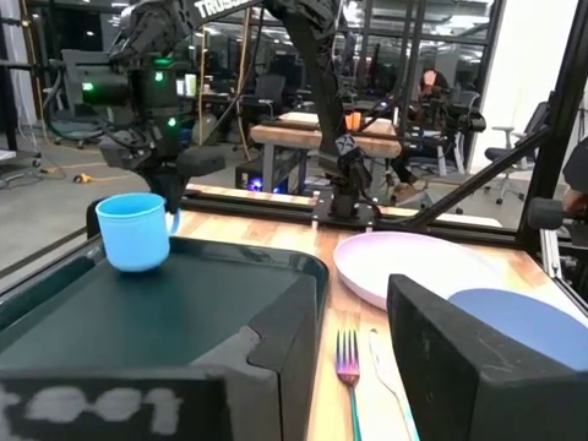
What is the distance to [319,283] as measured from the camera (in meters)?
0.555

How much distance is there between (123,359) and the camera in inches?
16.09

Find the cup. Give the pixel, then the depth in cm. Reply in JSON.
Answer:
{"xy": [135, 230], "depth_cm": 54.4}

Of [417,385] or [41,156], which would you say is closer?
[417,385]

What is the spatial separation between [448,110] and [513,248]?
98.00 inches

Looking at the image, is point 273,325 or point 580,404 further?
point 273,325

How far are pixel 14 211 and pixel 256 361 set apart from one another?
11.149ft

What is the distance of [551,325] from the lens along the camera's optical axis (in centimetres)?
41.2

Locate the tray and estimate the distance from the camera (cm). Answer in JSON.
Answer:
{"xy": [170, 305], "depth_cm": 50.3}

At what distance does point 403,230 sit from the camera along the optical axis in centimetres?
78.0

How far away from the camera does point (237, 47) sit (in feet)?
13.724

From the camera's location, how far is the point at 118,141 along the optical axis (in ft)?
1.689

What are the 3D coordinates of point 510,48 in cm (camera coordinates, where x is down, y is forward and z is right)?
(-173.5, 384.4, 218.0)

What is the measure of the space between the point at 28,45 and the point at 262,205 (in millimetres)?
3987

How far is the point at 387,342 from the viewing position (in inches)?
17.96

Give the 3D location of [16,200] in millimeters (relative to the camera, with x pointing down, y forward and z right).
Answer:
(-149, 3062, -2054)

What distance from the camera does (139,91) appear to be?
51.5cm

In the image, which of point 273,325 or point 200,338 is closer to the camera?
point 273,325

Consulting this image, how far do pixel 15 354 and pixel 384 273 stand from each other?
0.471 meters
